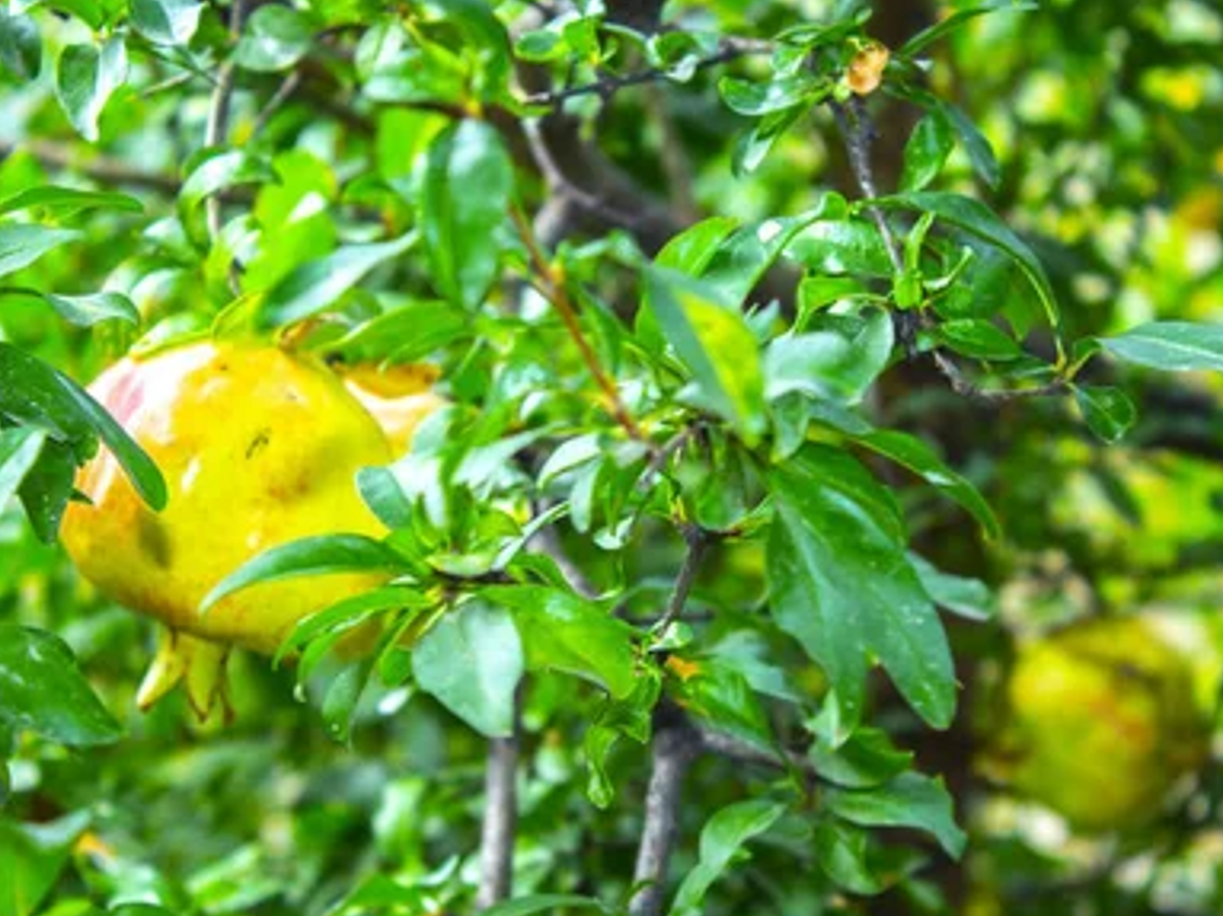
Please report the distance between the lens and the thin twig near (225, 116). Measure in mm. 896
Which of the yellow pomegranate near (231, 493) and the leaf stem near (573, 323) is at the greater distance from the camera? yellow pomegranate
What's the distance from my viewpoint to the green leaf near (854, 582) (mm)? 652
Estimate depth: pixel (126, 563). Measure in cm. 79.7
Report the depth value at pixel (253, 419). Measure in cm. 79.7
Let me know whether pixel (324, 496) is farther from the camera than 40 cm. yes
